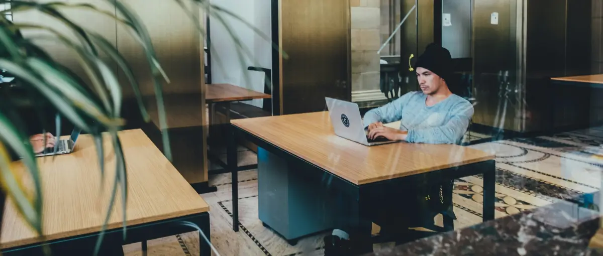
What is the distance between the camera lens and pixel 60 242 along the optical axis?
1030mm

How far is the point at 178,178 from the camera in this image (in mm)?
1394

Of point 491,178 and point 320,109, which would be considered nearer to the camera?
point 491,178

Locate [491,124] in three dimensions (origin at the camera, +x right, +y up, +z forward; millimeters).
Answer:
(1783, 31, 4859)

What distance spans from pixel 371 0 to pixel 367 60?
48cm

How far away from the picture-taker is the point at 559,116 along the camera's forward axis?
191 inches

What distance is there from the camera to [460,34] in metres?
4.57

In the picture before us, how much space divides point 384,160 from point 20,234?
3.42 feet

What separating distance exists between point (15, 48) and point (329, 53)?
326cm

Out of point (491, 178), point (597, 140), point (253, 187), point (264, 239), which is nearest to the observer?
point (491, 178)

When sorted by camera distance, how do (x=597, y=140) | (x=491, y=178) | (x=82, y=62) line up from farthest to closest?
(x=597, y=140), (x=491, y=178), (x=82, y=62)

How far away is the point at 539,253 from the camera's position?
2.09ft

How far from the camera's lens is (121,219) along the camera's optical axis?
1050 mm

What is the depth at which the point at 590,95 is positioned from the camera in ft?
16.0

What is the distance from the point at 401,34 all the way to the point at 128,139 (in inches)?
116

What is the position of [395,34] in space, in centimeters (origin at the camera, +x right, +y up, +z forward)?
(78, 78, 430)

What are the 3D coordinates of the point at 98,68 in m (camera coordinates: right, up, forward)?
(-0.17, 0.05, 0.44)

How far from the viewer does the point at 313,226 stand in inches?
94.4

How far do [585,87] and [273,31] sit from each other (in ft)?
8.77

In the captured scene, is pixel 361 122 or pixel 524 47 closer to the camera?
pixel 361 122

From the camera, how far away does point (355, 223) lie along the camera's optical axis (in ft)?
4.95

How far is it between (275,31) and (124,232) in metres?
2.54

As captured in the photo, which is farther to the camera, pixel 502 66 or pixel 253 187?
pixel 502 66
